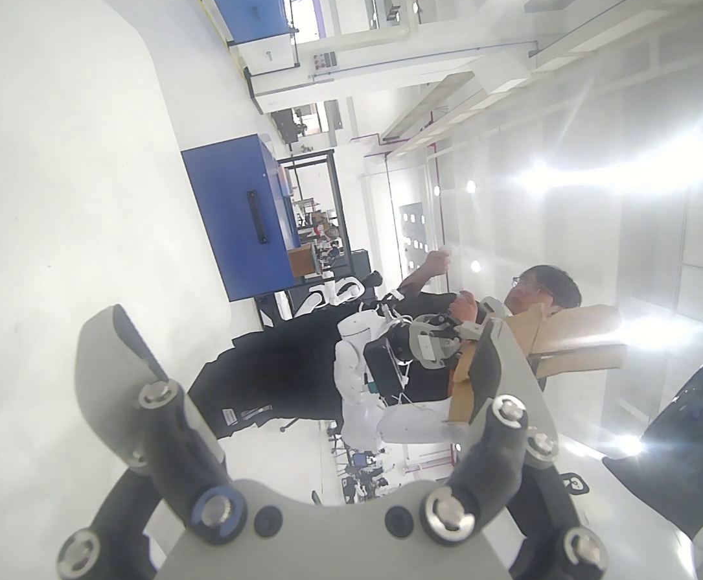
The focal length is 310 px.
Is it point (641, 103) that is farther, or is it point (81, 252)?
point (641, 103)

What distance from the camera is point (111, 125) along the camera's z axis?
0.413 metres

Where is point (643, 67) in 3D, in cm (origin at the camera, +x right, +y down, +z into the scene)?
(362.4, -276.1, 369.1)

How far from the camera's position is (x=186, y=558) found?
0.047m

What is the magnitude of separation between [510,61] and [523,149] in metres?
1.539

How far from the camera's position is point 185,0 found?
3250 mm

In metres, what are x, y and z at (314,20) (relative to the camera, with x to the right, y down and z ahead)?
(-0.695, -5.091, 5.841)

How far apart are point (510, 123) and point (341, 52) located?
3353 mm

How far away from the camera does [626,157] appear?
4004mm

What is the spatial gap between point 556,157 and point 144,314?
6099 mm

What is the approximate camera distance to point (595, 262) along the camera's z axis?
176.70 inches

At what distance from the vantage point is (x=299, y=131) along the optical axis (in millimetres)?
7439

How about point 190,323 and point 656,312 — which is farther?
point 656,312

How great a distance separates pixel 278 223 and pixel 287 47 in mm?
5997

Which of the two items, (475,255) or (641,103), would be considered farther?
(475,255)

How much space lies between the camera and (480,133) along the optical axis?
6483 mm

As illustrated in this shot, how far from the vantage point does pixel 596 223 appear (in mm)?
4420
